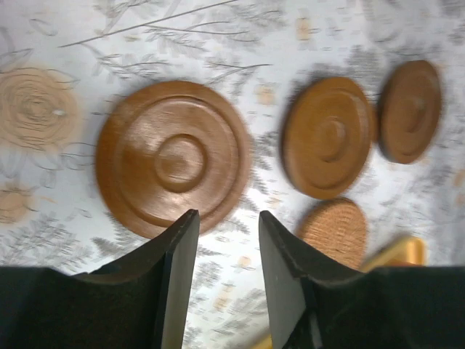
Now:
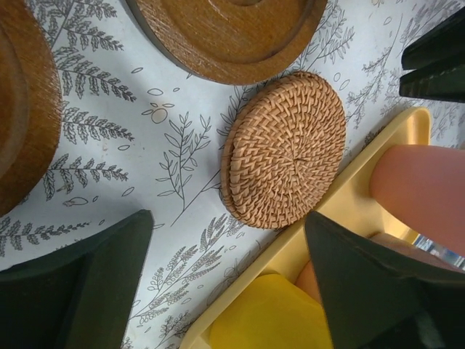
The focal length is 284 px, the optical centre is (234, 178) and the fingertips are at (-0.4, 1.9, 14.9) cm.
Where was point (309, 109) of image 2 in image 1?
[348, 220]
